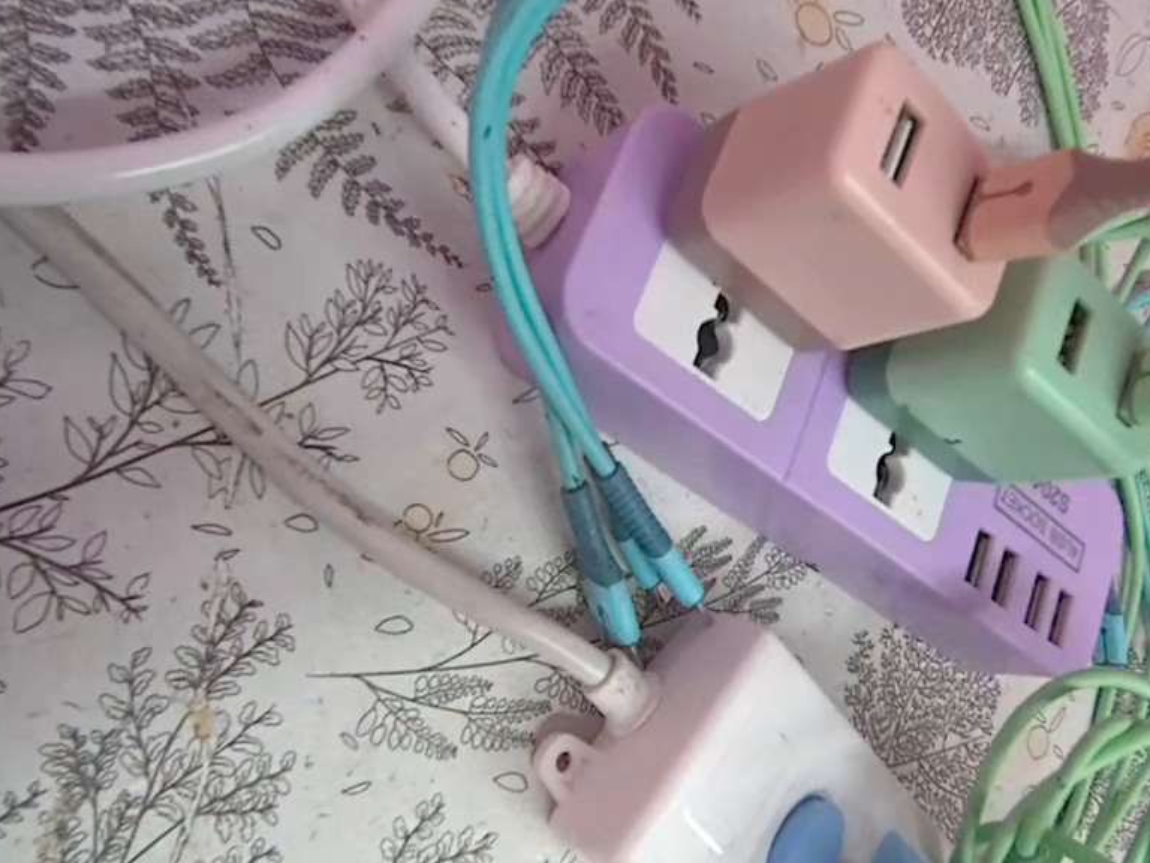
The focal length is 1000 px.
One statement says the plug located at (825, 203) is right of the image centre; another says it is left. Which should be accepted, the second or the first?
The first
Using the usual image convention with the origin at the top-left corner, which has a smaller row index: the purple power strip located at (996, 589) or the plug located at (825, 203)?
The plug
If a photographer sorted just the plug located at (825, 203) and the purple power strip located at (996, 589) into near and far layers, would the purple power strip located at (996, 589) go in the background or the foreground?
The background
